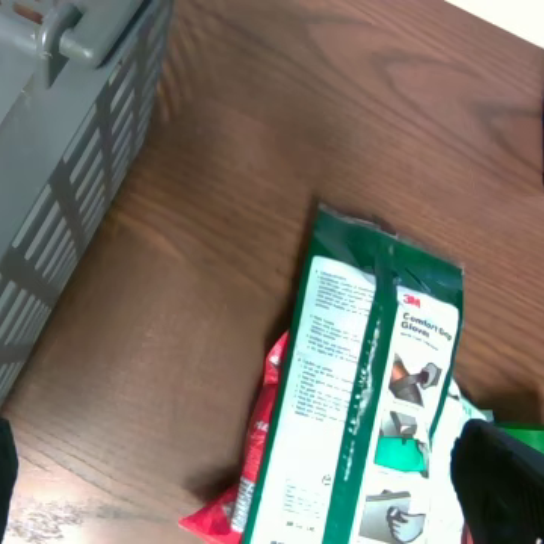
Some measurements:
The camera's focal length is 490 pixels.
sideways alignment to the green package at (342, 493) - 8 centimeters right.
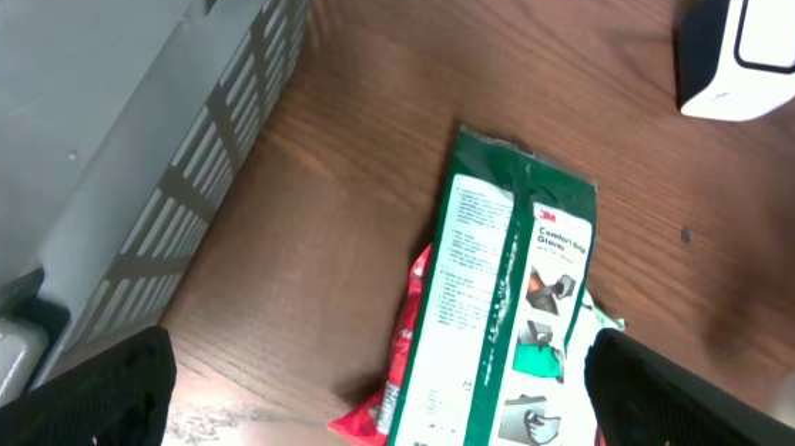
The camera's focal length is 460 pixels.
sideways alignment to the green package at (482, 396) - 8 centimeters right.
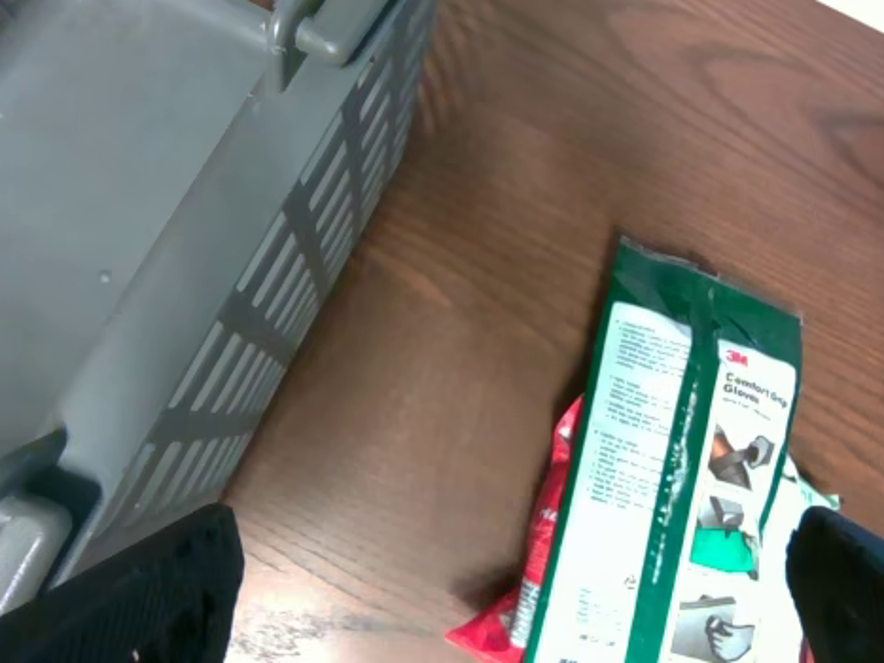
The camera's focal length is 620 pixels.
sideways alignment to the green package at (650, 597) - 8 centimeters right.
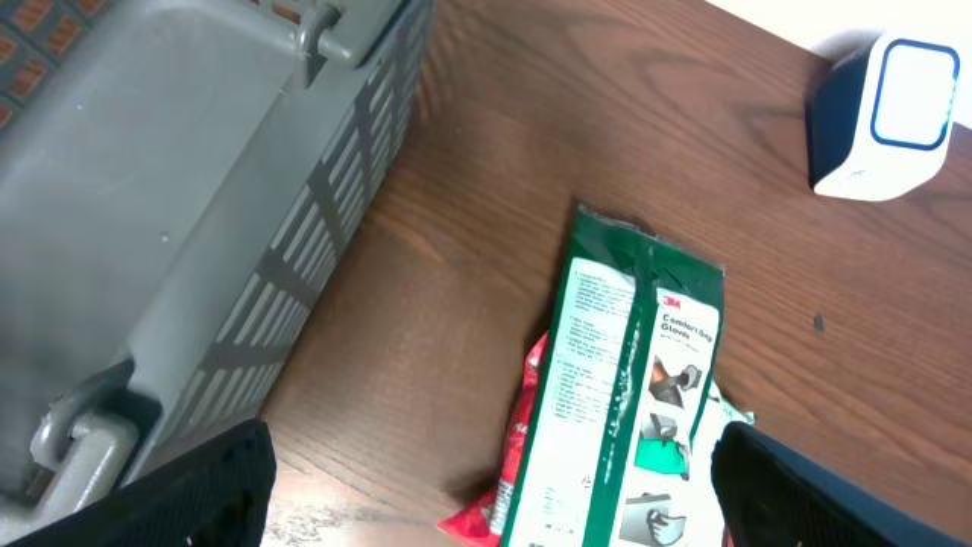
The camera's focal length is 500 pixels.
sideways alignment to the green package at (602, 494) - 8 centimeters right.
